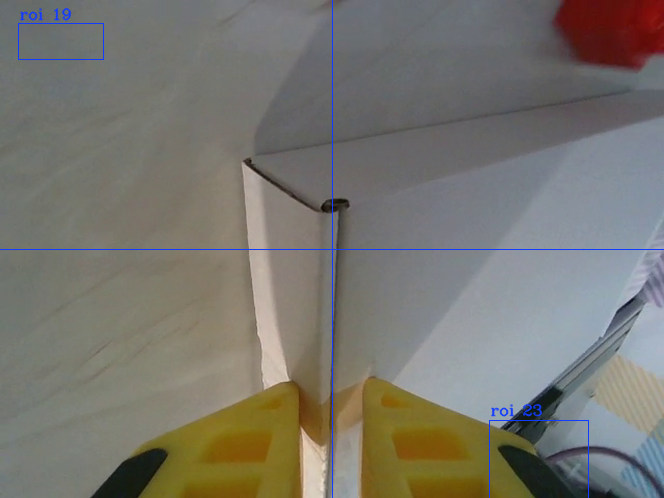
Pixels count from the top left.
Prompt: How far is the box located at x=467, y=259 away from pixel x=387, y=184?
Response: Roughly 0.035 m.

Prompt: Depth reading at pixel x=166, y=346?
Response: Roughly 0.087 m.

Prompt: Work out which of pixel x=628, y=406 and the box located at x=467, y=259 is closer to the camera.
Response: The box located at x=467, y=259.

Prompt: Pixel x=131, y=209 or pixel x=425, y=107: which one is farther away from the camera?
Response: Pixel x=425, y=107.

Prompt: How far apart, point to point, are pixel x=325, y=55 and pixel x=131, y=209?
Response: Roughly 0.046 m.

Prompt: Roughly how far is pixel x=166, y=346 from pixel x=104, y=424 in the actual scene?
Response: Roughly 0.022 m.

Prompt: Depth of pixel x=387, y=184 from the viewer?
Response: Roughly 0.072 m.

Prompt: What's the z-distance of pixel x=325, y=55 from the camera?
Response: Roughly 0.079 m.

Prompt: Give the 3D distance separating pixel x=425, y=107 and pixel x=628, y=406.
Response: Roughly 0.643 m.

